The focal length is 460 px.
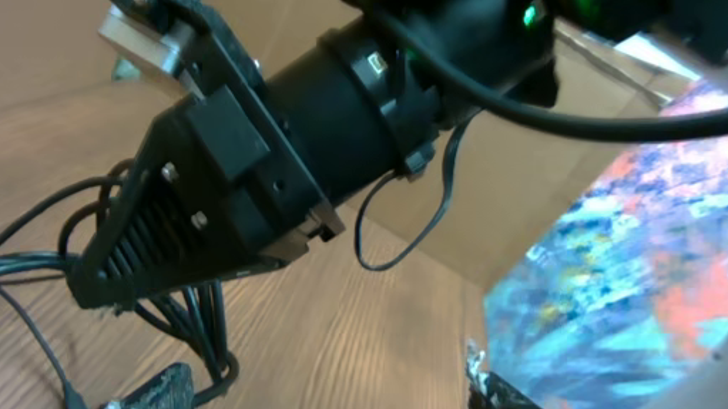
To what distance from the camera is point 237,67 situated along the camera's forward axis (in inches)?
5.71

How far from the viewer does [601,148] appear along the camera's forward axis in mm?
782

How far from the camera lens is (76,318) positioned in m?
0.432

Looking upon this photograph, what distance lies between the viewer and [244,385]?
473 millimetres

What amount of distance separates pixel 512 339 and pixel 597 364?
0.577 ft

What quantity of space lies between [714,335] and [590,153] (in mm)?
443

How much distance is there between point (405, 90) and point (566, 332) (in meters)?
0.928

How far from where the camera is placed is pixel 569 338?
0.948 metres

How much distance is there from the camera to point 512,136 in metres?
0.799

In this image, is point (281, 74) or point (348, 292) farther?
point (348, 292)

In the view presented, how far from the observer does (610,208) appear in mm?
831

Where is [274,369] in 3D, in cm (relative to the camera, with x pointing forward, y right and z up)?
(50.8, -10.1, -18.6)

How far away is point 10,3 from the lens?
541mm

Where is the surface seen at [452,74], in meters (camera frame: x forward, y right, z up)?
(0.154, 0.028, 0.042)

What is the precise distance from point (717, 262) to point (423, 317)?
0.533 meters

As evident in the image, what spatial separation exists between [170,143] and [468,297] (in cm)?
77.8

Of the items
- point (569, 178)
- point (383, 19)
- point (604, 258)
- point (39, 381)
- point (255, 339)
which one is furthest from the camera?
point (604, 258)

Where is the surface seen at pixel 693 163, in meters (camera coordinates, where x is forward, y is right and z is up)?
(0.775, 0.533, 0.066)

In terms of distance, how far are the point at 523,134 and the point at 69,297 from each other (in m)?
0.695

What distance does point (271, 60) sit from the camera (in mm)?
821

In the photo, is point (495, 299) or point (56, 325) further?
point (495, 299)

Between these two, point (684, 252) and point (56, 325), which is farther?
point (684, 252)

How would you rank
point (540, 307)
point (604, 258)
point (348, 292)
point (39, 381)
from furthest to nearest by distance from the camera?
point (540, 307) > point (604, 258) > point (348, 292) > point (39, 381)
